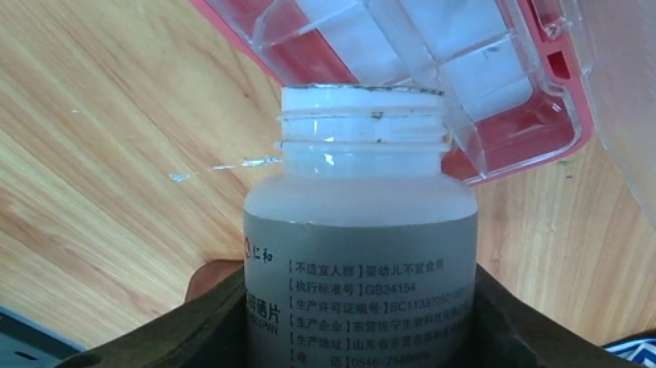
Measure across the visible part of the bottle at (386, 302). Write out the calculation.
Real span ≈ 4.5 cm
Opposite edges: (247, 302), (471, 302)
Span in pixels = 471 − 247 = 224 px
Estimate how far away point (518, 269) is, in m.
0.243
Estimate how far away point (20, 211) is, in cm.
19.8
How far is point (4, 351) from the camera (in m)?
0.313
